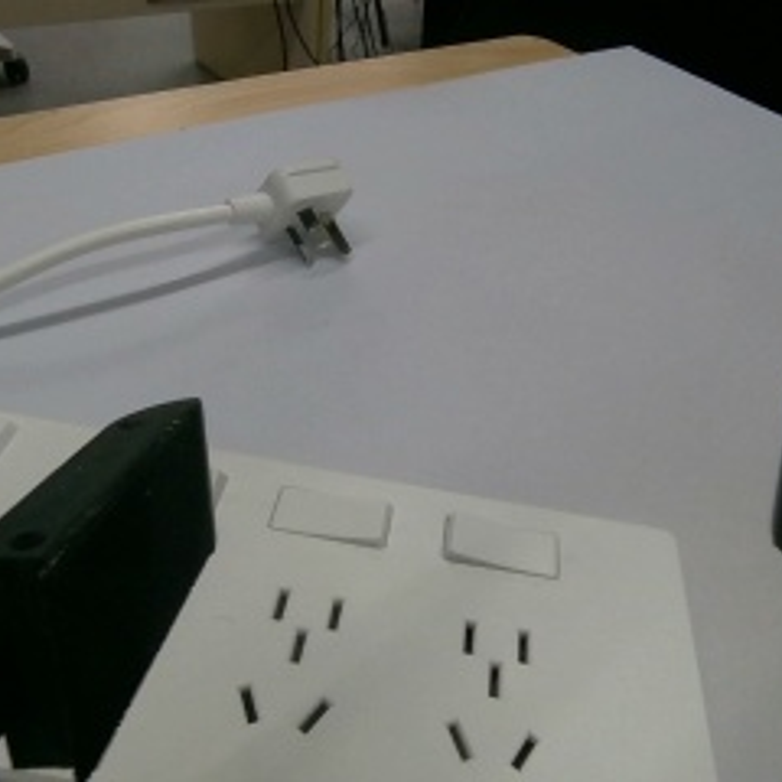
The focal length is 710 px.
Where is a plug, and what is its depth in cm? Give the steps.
Pixel: (291, 206)
Edge pixels: (285, 169), (301, 255)
Size in pixels = sqrt((301 - 285)**2 + (255 - 169)**2) = 87 px
Actual size ~ 3.5 cm
Depth = focal length * actual size / size in pixels = 710 * 3.5 / 87 = 28.6 cm
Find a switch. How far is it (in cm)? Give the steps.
Pixel: (490, 545)
Edge pixels: (448, 534), (560, 556)
Size in pixels = sqrt((560 - 448)**2 + (556 - 534)**2) = 114 px
Actual size ~ 2.9 cm
Depth = focal length * actual size / size in pixels = 710 * 2.9 / 114 = 18.1 cm
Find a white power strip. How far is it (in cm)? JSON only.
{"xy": [428, 633], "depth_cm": 16.2}
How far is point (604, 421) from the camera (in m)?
0.26
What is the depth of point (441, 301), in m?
0.29
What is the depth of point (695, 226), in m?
0.37
